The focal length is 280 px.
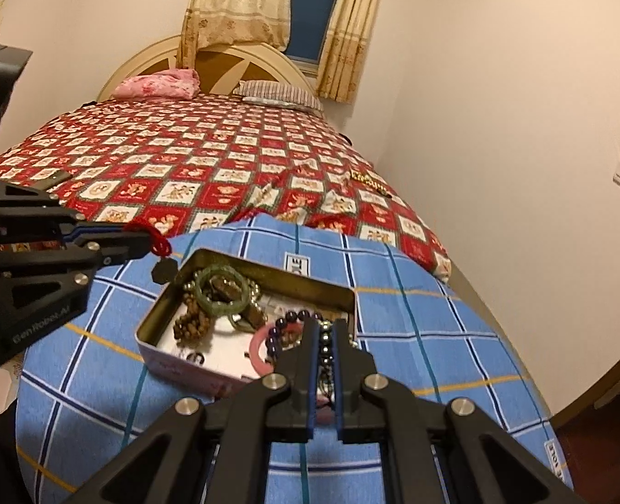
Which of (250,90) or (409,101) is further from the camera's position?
(409,101)

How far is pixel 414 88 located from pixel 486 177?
44.28 inches

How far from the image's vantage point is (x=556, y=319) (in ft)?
2.649

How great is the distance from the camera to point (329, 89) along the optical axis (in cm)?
196.5

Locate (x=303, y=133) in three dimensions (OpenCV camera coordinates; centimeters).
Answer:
(-3.2, -52.6, 117.1)

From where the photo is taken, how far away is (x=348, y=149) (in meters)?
1.175

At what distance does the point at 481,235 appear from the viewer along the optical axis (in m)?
1.297

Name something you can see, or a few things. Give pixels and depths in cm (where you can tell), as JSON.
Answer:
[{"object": "dark pendant", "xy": [164, 270], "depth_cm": 18.4}, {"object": "green bangle", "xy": [219, 290]}, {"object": "tin", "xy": [161, 310], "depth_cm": 25.5}]

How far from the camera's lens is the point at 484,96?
1201 mm

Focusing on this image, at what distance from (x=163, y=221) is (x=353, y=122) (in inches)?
88.21

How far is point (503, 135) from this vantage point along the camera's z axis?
1.110 m

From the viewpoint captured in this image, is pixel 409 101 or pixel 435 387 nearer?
pixel 435 387

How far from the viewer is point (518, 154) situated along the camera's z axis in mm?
1029

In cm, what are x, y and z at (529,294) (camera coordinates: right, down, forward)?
(98.3, 18.9, 96.4)

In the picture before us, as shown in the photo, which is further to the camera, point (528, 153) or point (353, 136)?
point (353, 136)

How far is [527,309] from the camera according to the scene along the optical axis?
0.967m

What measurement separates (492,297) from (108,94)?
9.933 ft

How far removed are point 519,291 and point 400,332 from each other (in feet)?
3.625
